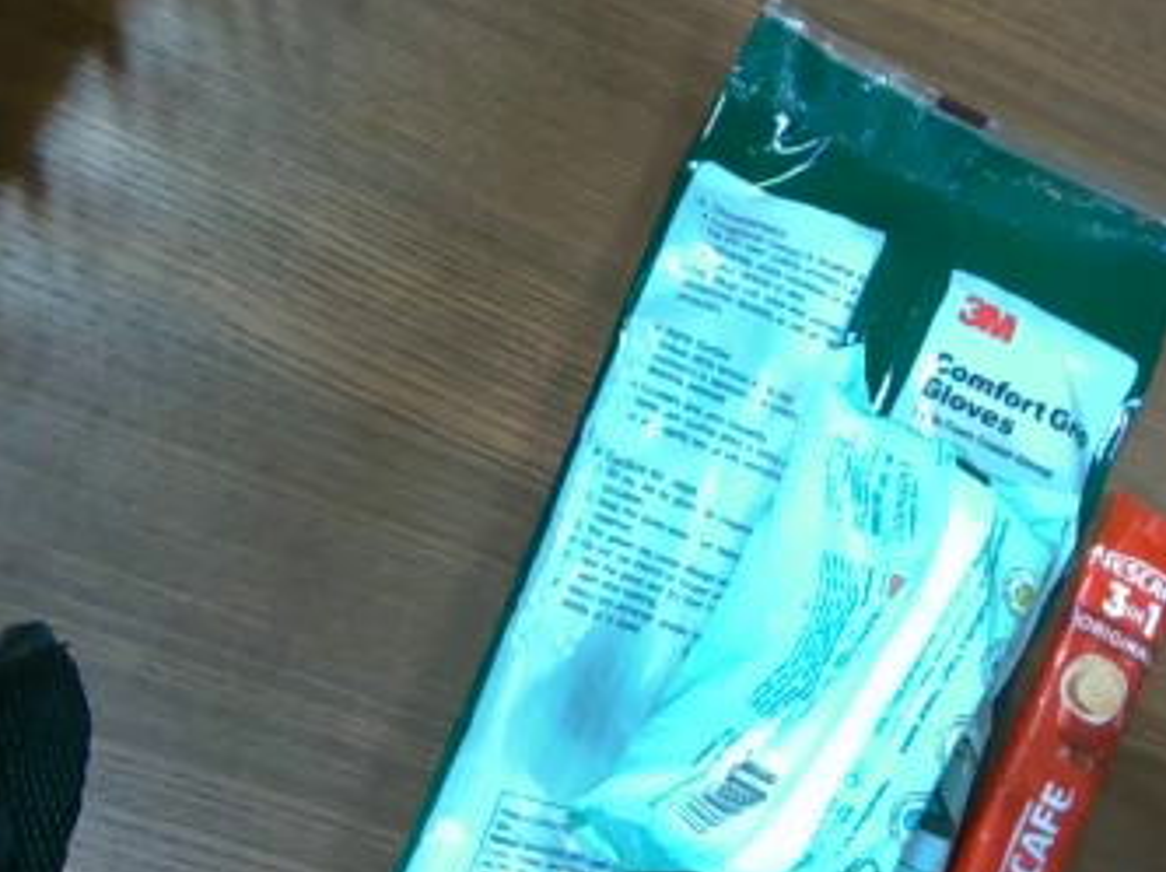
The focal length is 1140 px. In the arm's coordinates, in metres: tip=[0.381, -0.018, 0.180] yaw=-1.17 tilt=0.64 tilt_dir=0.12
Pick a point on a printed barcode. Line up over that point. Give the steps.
Printed barcode: pixel (744, 789)
Going straight down, the gripper lands at: (573, 542)
Offset right in the picture ≈ 0.035 m
Offset up in the picture ≈ -0.050 m
Picture right, in the arm's axes = (cos(yaw), sin(yaw)) = (cos(-1.17), sin(-1.17)) = (0.390, -0.921)
Picture up, in the arm's axes = (-sin(yaw), cos(yaw)) = (0.921, 0.390)
Move = offset right × picture right + offset up × picture up = 0.035 × (0.390, -0.921) + (-0.050) × (0.921, 0.390) = (-0.032, -0.052) m
Goal = tip + move = (0.381, -0.018) + (-0.032, -0.052) = (0.349, -0.070) m
Length of the move = √((-0.032)² + (-0.052)²) = 0.061 m
Lined up already (within 0.02 m)? 0.061 ≥ 0.02, so no
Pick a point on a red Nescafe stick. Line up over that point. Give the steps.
Red Nescafe stick: pixel (1139, 565)
Going straight down, the gripper lands at: (573, 542)
Offset right in the picture ≈ 0.151 m
Offset up in the picture ≈ -0.008 m
Picture right, in the arm's axes = (cos(yaw), sin(yaw)) = (cos(-1.17), sin(-1.17)) = (0.390, -0.921)
Picture up, in the arm's axes = (-sin(yaw), cos(yaw)) = (0.921, 0.390)
Move = offset right × picture right + offset up × picture up = 0.151 × (0.390, -0.921) + (-0.008) × (0.921, 0.390) = (0.052, -0.142) m
Goal = tip + move = (0.381, -0.018) + (0.052, -0.142) = (0.433, -0.160) m
Length of the move = √(0.052² + (-0.142)²) = 0.151 m
Lined up already (within 0.02 m)? 0.151 ≥ 0.02, so no
